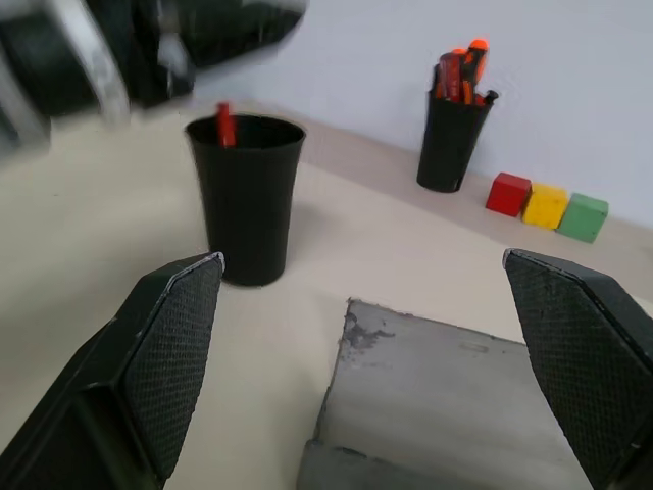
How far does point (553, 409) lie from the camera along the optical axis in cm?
8.0

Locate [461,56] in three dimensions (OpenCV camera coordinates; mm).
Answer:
(166, -223, 475)

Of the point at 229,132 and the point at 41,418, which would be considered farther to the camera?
the point at 229,132

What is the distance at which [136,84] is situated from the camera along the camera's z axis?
17.4 centimetres

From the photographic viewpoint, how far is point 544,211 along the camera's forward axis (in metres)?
0.467

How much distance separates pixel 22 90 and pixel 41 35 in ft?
0.075

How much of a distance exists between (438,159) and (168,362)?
0.496 m

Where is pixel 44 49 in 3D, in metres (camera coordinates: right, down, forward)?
(-0.109, -0.076, 0.156)

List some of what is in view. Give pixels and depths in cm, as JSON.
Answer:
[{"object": "red-capped marker", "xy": [223, 124], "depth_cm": 29.4}]

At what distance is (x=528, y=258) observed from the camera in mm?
91

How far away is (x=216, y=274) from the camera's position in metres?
0.098

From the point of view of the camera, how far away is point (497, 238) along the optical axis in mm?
437

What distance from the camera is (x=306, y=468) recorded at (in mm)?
173

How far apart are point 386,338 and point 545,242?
0.279 m

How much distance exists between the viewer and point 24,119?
16.5 cm

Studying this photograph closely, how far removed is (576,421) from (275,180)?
227 mm

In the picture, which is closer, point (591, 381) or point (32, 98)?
point (591, 381)

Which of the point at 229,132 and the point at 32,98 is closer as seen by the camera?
the point at 32,98
